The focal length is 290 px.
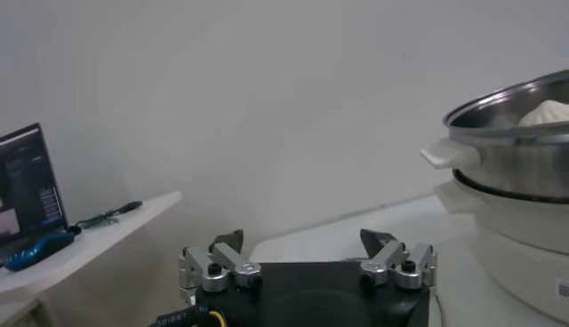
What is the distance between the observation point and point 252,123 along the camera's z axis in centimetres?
73.0

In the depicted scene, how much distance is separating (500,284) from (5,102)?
3.959 ft

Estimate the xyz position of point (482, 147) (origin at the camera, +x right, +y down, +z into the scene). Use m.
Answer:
(0.204, -0.021, 0.301)

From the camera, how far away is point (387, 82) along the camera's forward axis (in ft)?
2.155

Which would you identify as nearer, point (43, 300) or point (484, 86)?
point (484, 86)

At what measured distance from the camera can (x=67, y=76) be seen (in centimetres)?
78.1

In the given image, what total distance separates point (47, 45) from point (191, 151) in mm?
473

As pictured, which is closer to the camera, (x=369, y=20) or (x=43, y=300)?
(x=369, y=20)

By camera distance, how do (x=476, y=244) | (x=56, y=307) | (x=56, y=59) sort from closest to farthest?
(x=476, y=244) < (x=56, y=59) < (x=56, y=307)

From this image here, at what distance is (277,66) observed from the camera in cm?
68.8

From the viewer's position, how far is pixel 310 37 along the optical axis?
2.168ft

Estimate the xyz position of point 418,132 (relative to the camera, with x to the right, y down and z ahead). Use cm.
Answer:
(30.8, -8.2, 67.2)

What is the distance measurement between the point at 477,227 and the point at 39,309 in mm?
1343

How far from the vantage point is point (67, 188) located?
34.25 inches

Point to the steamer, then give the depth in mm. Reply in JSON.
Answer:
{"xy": [516, 151], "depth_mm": 269}

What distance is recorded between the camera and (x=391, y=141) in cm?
68.7

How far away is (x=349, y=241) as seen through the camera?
62.0 centimetres

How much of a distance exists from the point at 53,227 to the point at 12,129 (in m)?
0.404
